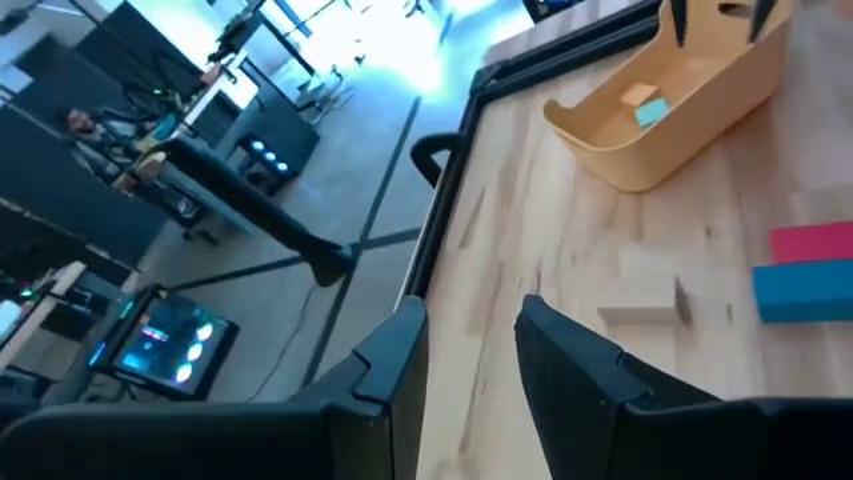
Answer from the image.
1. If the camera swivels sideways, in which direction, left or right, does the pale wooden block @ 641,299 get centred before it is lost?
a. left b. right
b
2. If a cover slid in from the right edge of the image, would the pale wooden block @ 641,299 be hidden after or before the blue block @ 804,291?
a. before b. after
b
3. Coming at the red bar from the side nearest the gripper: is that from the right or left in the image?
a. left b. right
a
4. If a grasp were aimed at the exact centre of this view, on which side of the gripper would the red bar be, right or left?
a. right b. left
a
